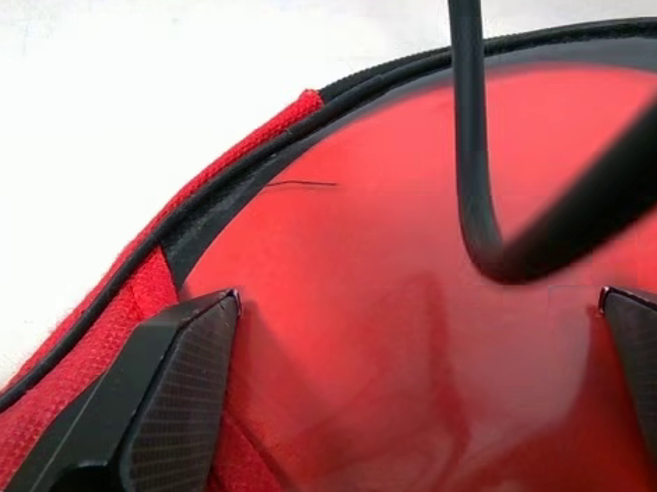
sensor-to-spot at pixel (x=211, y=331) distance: 0.09 metres
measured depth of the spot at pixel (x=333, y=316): 0.10 metres
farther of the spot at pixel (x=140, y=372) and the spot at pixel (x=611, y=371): the spot at pixel (x=611, y=371)
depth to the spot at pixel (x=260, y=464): 0.09 metres
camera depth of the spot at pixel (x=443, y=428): 0.09 metres
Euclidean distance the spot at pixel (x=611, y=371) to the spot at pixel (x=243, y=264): 0.07 metres
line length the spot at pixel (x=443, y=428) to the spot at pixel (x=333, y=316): 0.03 metres
